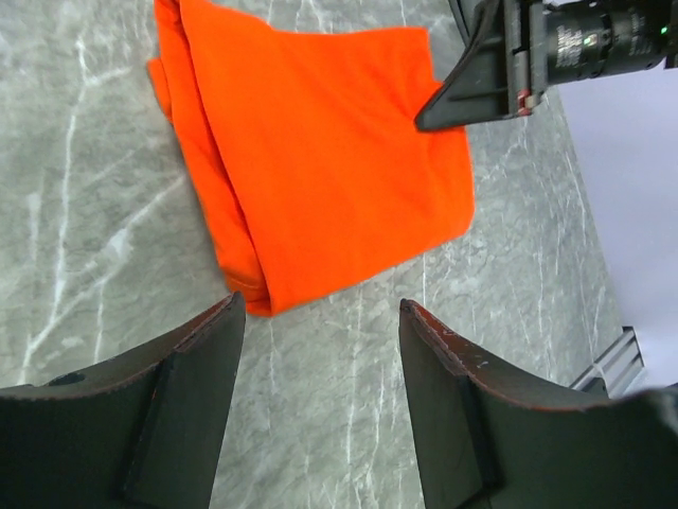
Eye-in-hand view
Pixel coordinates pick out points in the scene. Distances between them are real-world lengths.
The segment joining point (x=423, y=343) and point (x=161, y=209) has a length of 19 centimeters.
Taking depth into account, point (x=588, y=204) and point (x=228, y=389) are 72 centimeters apart.
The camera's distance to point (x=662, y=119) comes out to 62 centimeters.
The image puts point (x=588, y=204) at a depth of 68 centimeters.
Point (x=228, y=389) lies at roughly 13 centimeters from the camera.
